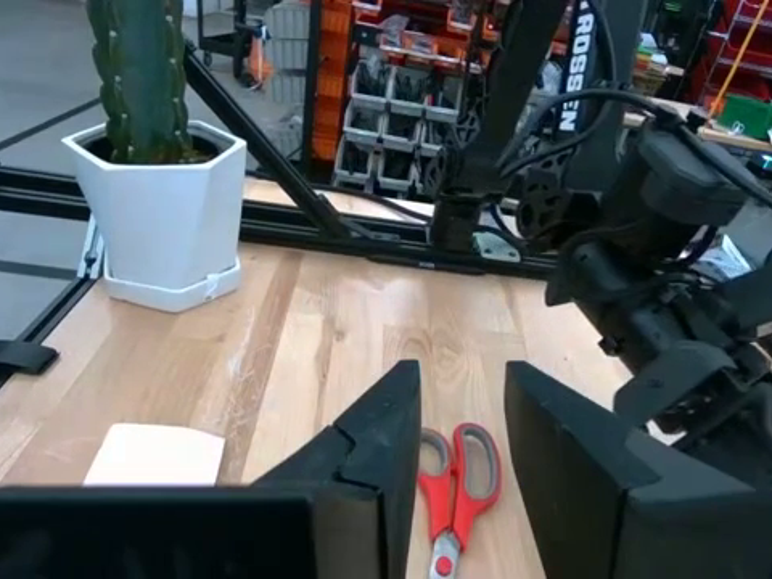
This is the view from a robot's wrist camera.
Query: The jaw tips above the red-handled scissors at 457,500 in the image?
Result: Yes.
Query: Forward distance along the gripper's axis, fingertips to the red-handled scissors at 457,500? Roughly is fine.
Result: The red-handled scissors at 457,500 is 0.18 meters ahead.
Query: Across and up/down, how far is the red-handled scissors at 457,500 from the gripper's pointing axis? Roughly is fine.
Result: It's 0.02 meters right and 0.20 meters down in the gripper's frame.
